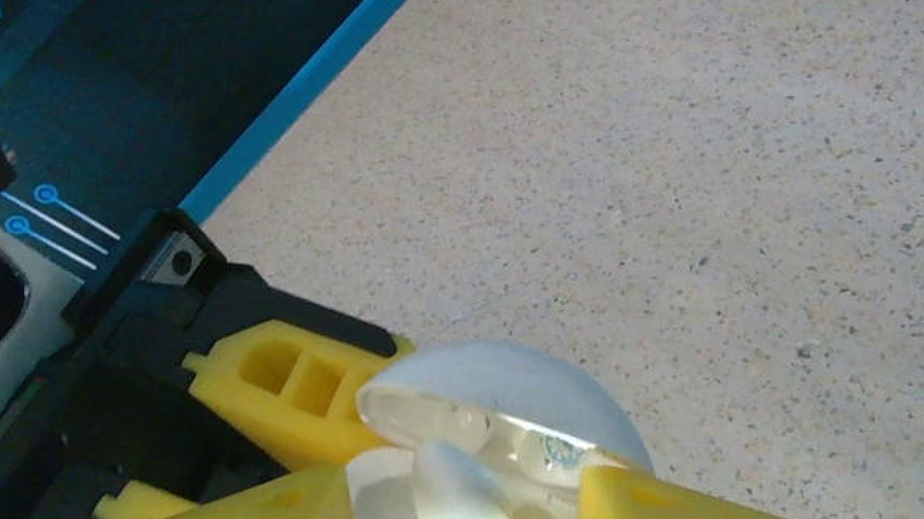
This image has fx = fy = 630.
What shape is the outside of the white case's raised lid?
Rounded, like a dome
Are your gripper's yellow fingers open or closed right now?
Open, with a gap between them
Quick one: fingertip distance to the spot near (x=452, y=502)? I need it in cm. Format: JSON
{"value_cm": 0.3}
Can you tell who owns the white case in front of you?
No, I can't tell who owns it from this photo.
